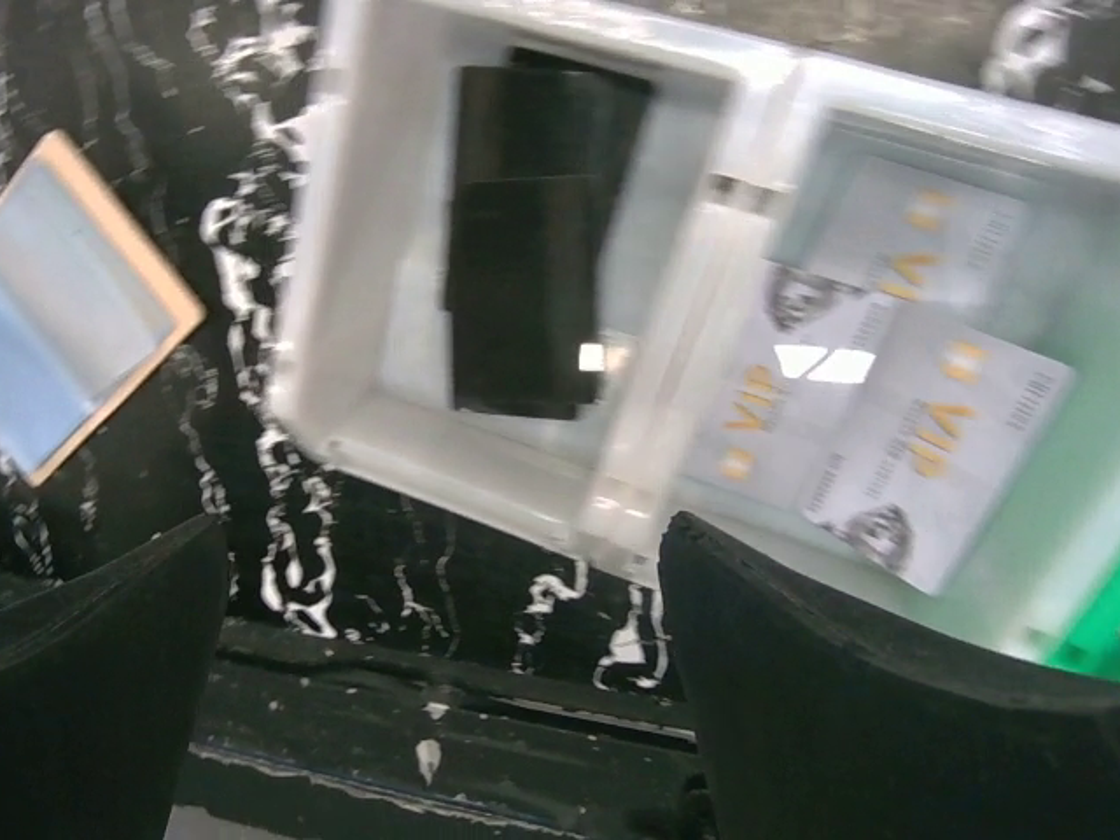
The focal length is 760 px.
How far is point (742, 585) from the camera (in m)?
0.106
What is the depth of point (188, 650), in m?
0.125
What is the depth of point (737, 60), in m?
0.179
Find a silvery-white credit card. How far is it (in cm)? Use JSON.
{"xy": [961, 394], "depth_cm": 24.0}
